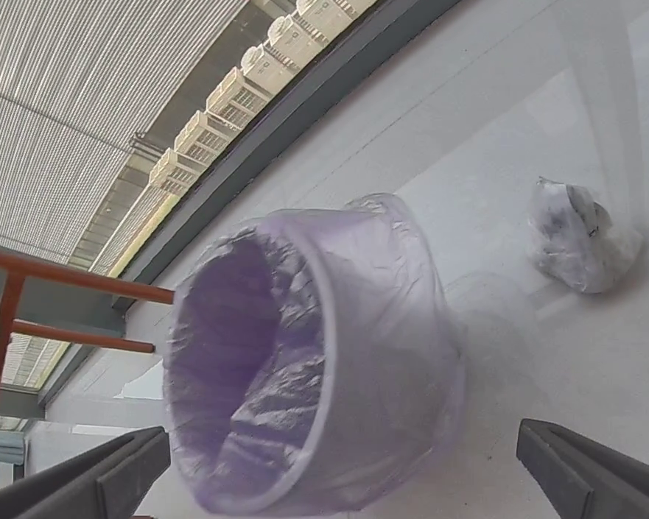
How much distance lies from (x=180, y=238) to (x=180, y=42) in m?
0.44

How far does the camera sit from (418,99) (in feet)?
1.67

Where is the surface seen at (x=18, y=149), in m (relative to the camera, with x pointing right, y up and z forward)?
(-0.653, 0.225, 0.665)

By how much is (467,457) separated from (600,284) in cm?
21.5

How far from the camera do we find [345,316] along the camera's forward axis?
22.2 centimetres

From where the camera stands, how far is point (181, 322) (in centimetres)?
35.3

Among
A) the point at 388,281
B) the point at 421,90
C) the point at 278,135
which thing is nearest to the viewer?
the point at 388,281

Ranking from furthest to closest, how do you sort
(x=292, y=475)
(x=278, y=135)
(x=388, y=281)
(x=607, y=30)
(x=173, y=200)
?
1. (x=173, y=200)
2. (x=278, y=135)
3. (x=607, y=30)
4. (x=388, y=281)
5. (x=292, y=475)

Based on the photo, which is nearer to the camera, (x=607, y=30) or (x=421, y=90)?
(x=607, y=30)

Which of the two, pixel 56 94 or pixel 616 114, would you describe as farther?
pixel 56 94

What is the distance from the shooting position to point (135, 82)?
2.015 ft

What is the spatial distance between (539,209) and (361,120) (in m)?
0.36

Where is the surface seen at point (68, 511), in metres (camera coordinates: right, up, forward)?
(-0.047, -0.046, 0.054)

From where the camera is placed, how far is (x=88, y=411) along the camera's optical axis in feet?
3.93

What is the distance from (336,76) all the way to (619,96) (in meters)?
0.42

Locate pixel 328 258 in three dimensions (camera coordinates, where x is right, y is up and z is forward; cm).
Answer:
(0.2, 0.1, 24.6)

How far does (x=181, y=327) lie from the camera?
35.2cm

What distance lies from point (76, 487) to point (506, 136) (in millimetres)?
468

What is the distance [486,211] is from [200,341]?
332mm

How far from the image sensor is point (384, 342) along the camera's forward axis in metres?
0.23

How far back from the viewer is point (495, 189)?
40.1cm

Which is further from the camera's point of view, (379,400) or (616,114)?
(616,114)

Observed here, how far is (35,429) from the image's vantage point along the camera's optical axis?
1962 millimetres
